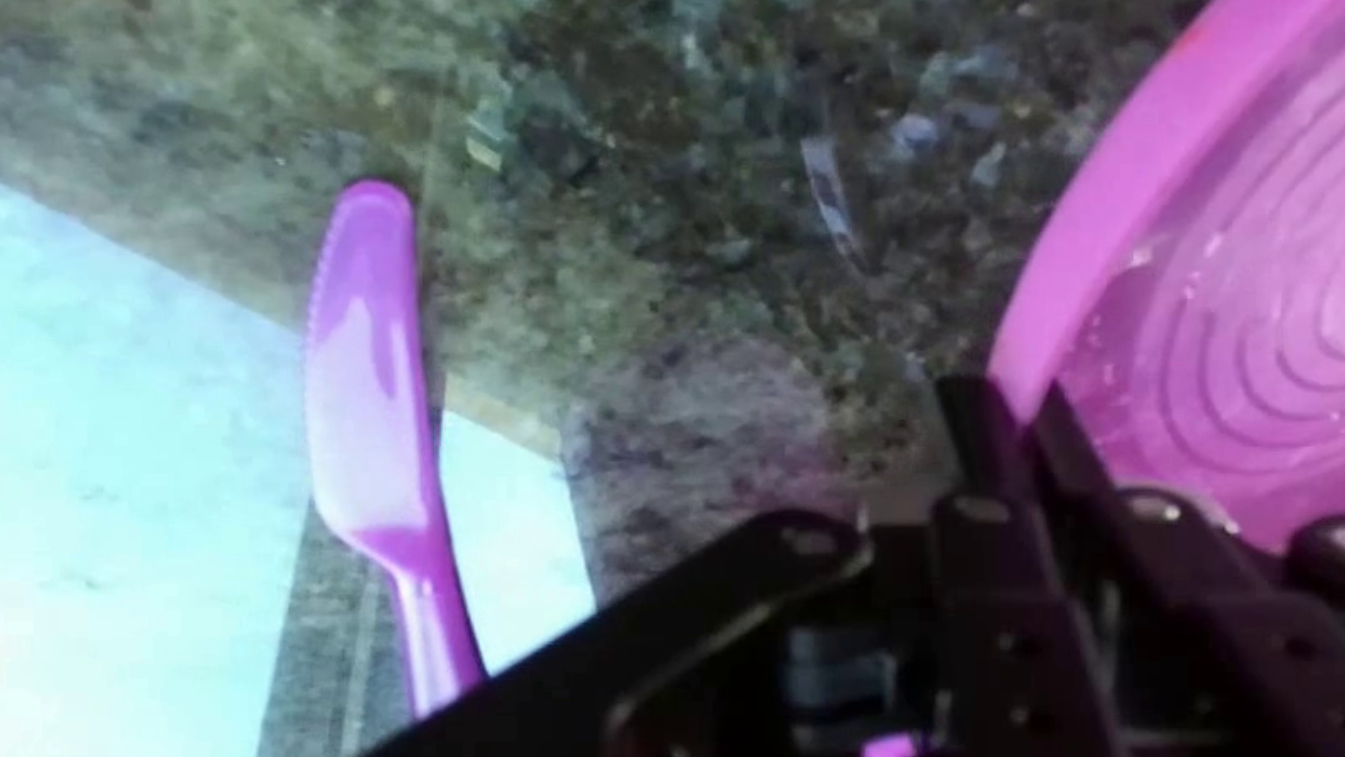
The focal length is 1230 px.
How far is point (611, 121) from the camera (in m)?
0.199
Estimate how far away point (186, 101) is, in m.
0.186
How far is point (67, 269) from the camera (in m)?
0.197
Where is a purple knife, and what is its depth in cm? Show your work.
Position in the image: (373, 376)
Edges: (311, 459), (436, 440)
Size in the image = √((436 − 311)² + (459 − 440)²) = 126 px
Actual size ≈ 2.3 cm
Distance from the camera = focal length × actual size ÷ size in the image = 1230 × 2.3 ÷ 126 = 22.5 cm
